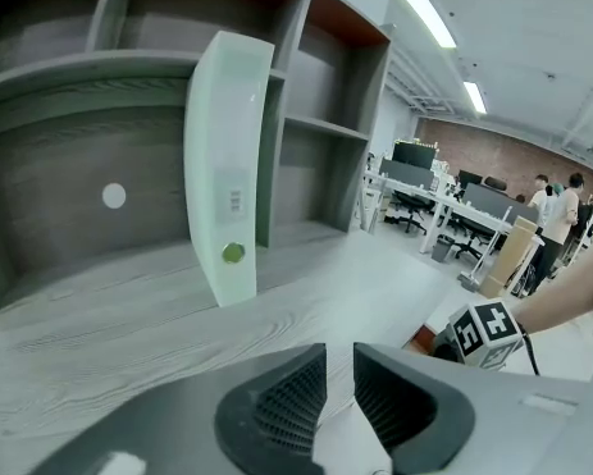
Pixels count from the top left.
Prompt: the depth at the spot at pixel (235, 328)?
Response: ~23.7 centimetres

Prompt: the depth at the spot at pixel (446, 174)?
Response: ~203.5 centimetres

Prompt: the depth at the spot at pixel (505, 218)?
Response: ~123.7 centimetres

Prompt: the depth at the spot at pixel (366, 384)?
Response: ~8.1 centimetres

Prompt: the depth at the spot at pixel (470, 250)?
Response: ~224.9 centimetres

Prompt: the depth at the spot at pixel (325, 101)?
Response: ~47.8 centimetres

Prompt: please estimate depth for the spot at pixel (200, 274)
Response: ~32.8 centimetres

